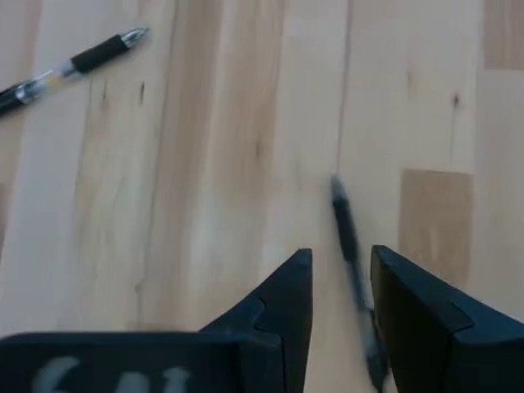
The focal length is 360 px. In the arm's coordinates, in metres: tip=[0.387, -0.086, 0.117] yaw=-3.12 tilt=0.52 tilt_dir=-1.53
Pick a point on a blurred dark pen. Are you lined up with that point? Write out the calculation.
Blurred dark pen: pixel (350, 257)
Where the gripper would land: (326, 261)
Offset right in the picture ≈ 0.015 m
Offset up in the picture ≈ 0.003 m
Picture right, in the arm's axes = (cos(yaw), sin(yaw)) = (cos(-3.12), sin(-3.12)) = (-1.000, -0.022)
Picture up, in the arm's axes = (-sin(yaw), cos(yaw)) = (0.022, -1.000)
Move = offset right × picture right + offset up × picture up = 0.015 × (-1.000, -0.022) + 0.003 × (0.022, -1.000) = (-0.015, -0.003) m
Target = tip + move = (0.387, -0.086) + (-0.015, -0.003) = (0.372, -0.089) m
Distance to move = √((-0.015)² + (-0.003)²) = 0.015 m
Lined up (within 0.02 m)? 0.015 < 0.02, so yes
